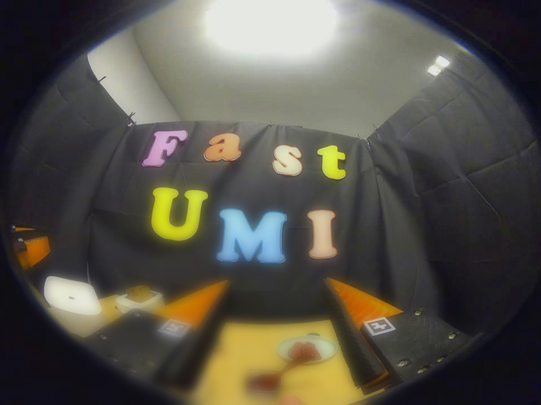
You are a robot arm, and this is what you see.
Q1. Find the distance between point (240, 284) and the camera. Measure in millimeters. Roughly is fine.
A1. 820mm

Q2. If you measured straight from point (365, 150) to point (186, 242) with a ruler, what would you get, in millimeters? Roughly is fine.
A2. 1403mm

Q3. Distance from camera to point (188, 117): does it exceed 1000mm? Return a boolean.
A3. True

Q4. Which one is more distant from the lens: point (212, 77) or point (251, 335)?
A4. Point (212, 77)

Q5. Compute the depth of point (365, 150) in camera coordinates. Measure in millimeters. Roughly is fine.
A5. 1201mm

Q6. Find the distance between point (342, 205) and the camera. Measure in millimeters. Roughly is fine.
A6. 1006mm

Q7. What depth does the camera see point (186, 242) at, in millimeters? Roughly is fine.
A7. 873mm

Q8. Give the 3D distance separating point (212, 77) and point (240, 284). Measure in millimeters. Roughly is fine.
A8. 2760mm

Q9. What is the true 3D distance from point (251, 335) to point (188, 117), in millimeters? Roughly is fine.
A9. 3525mm

